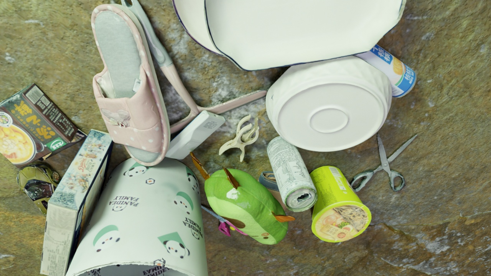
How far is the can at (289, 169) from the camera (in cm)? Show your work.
Opposite edges: (274, 138), (305, 210)
Physical size parallel to the image plane ≈ 14.0 cm
Size in the image = √((305 − 274)² + (210 − 138)²) = 78 px
Focal length ≈ 350 px
Depth = focal length × physical size / size in the image = 350 × 14.0 / 78 = 62.8 cm
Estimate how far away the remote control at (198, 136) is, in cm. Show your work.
Opposite edges: (167, 157), (216, 114)
Physical size parallel to the image plane ≈ 11.5 cm
Size in the image = √((216 − 167)² + (157 − 114)²) = 65 px
Depth = focal length × physical size / size in the image = 350 × 11.5 / 65 = 61.9 cm
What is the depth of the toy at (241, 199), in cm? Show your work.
Opposite edges: (190, 153), (285, 235)
Physical size parallel to the image plane ≈ 22.8 cm
Size in the image = √((285 − 190)² + (235 − 153)²) = 125 px
Depth = focal length × physical size / size in the image = 350 × 22.8 / 125 = 63.8 cm
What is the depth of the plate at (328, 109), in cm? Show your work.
Opposite edges: (265, 102), (391, 102)
Physical size parallel to the image plane ≈ 20.9 cm
Size in the image = 391 − 265 = 126 px
Depth = focal length × physical size / size in the image = 350 × 20.9 / 126 = 58.1 cm
